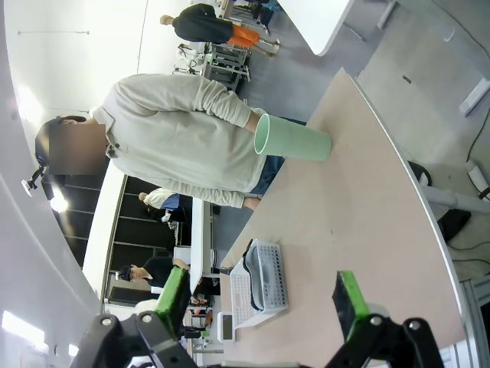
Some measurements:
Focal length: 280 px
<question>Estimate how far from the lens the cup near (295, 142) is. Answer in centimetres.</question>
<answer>56.2</answer>
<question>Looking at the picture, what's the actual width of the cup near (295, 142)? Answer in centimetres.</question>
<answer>7.4</answer>
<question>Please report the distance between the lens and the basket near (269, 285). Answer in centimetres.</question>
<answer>69.7</answer>
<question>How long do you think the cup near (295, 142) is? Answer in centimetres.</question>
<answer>17.2</answer>
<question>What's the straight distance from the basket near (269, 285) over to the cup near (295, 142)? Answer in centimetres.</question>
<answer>37.6</answer>
